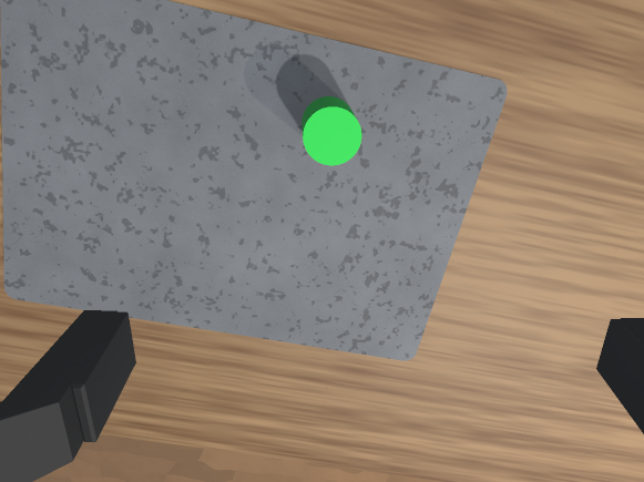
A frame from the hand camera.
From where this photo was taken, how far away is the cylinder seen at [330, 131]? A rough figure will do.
0.29 m.
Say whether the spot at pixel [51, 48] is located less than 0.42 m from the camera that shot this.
Yes.
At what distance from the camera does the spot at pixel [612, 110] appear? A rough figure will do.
0.33 m.
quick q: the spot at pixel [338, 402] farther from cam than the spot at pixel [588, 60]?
Yes.
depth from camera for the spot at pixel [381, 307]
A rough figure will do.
0.37 m.
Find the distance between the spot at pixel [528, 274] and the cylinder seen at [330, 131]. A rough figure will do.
0.18 m.
